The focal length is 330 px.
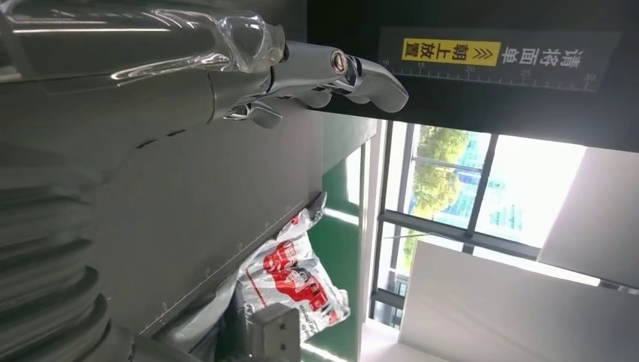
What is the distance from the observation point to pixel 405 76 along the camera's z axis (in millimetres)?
353

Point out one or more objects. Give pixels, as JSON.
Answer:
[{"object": "package", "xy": [293, 275]}, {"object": "platform", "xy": [195, 219]}]
